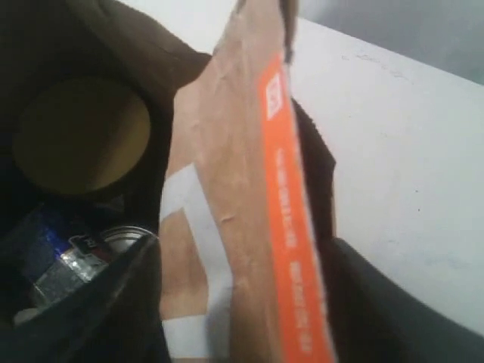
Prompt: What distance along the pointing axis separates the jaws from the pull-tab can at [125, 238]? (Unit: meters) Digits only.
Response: 0.136

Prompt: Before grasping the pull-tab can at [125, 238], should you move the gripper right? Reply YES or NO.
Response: NO

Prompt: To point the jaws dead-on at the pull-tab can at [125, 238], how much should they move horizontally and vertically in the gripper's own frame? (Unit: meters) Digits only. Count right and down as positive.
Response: -0.082, 0.073

